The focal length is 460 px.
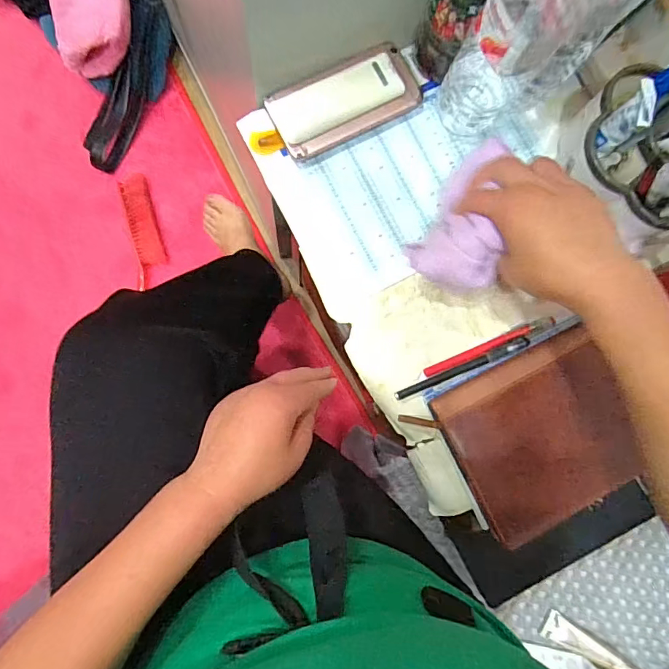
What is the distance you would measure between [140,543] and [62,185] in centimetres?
104.9

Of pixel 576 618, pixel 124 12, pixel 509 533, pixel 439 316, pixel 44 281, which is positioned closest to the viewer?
pixel 509 533

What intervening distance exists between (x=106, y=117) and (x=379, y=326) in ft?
3.150

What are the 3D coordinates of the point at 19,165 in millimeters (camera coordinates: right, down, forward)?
(-756, -406, 1097)

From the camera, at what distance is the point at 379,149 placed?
48.3 cm

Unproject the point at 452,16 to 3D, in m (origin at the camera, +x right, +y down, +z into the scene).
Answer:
(0.105, -0.284, 0.408)

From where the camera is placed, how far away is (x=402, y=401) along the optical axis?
450 mm

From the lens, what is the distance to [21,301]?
1053mm

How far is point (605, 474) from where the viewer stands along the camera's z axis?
416 mm

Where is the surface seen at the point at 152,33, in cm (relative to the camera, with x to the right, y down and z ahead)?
(-40.3, -66.7, 101.3)

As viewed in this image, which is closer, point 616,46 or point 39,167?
point 616,46

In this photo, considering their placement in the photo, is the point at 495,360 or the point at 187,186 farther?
the point at 187,186

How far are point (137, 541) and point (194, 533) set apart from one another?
0.038 metres

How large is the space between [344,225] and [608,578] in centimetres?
51.8

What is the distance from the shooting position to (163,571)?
0.983 feet

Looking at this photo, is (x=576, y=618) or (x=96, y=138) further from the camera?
(x=96, y=138)

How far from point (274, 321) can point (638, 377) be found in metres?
0.768

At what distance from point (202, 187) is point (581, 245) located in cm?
92.4

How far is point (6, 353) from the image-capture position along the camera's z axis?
105.6 cm

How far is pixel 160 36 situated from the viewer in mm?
1024

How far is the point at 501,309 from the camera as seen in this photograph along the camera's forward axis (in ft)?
1.561

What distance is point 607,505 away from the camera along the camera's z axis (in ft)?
1.673

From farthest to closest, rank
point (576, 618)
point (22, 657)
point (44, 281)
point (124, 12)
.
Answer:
point (44, 281)
point (124, 12)
point (576, 618)
point (22, 657)
